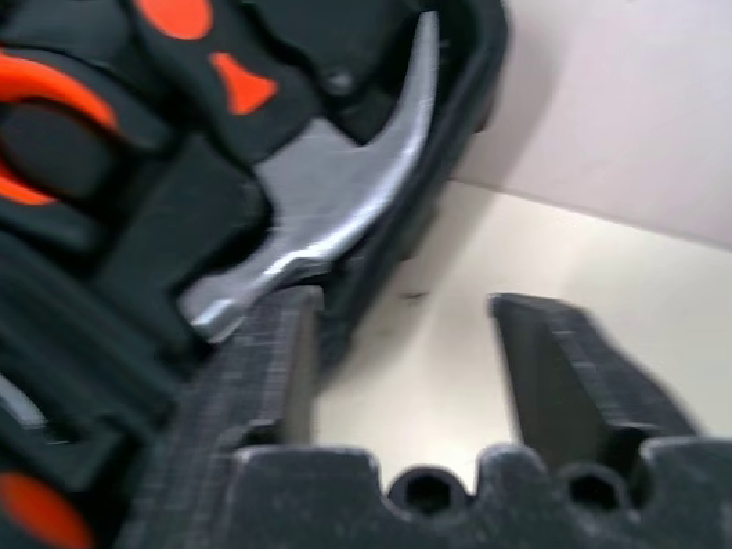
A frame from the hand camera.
Using depth, how far is the spot at pixel (692, 58) from the spot at pixel (130, 169)? A rough figure will do.

roughly 17 cm

Q: distance between the spot at pixel (177, 506) and the spot at pixel (552, 208)? A rough figure will do.

roughly 12 cm

Roughly how much farther back than the spot at pixel (163, 468) is the spot at pixel (550, 291)? A rough figure will do.

roughly 7 cm

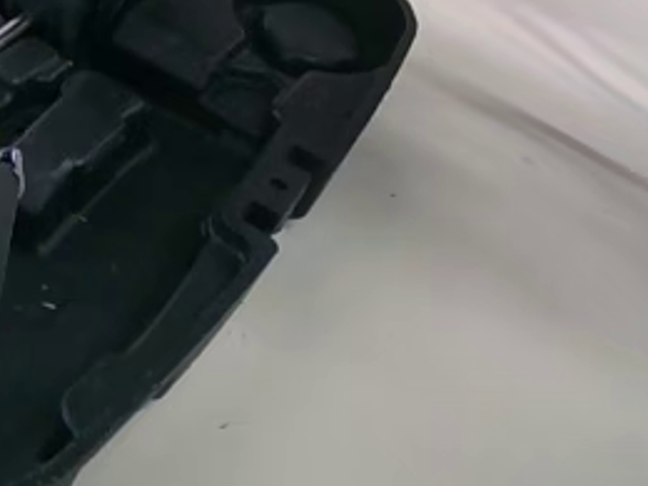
Using depth, how far is the spot at pixel (23, 400) from the spot at pixel (163, 375)? A rough figure will do.

roughly 3 cm

Q: distance between the spot at pixel (549, 315) and the spot at pixel (586, 155)? A rough figure will do.

roughly 8 cm

Roughly how much farther back than the spot at pixel (23, 400) is the spot at pixel (247, 350)? A rough figure will do.

roughly 4 cm

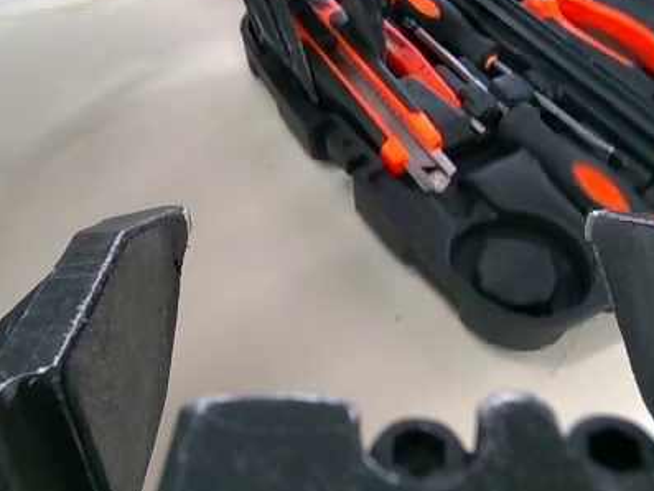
Using depth, how far is the spot at pixel (593, 130) from the spot at pixel (628, 191)? A rough figure will do.

roughly 5 cm

Q: distance between the spot at pixel (208, 140) and the spot at pixel (374, 369)? A rough figure will do.

roughly 15 cm

Roughly how much farther back than the spot at pixel (172, 332) is the spot at pixel (572, 14)? A rough figure will do.

roughly 28 cm

